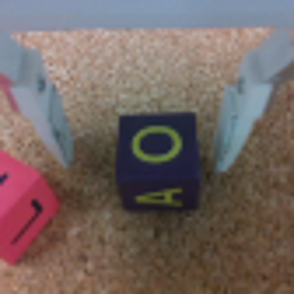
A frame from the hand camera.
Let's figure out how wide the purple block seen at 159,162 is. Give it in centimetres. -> 3 centimetres
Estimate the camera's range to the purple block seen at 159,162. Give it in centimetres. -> 15 centimetres
